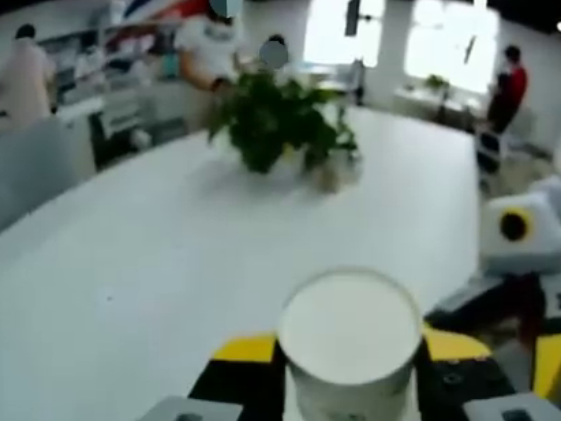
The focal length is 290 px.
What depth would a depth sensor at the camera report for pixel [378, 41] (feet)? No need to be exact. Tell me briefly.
Somewhere near 14 ft.
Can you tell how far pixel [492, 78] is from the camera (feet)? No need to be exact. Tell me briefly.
Close to 12 ft.
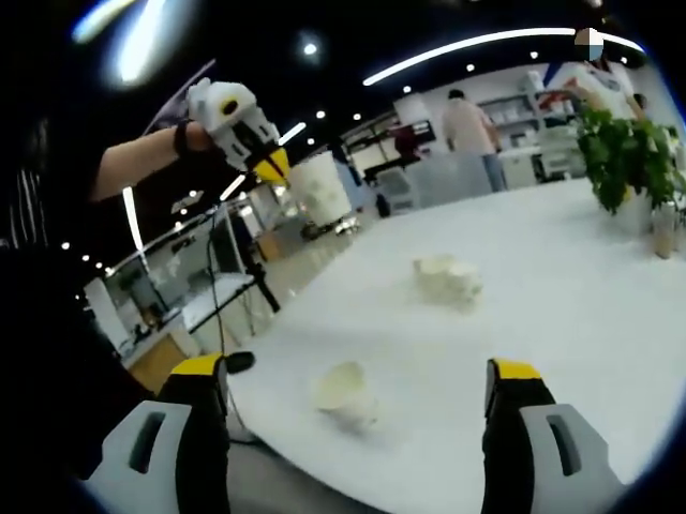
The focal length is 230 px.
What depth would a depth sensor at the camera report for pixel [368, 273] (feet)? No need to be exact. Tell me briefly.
Somewhere near 2 ft.
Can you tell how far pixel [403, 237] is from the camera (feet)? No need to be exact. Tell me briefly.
Close to 3 ft.
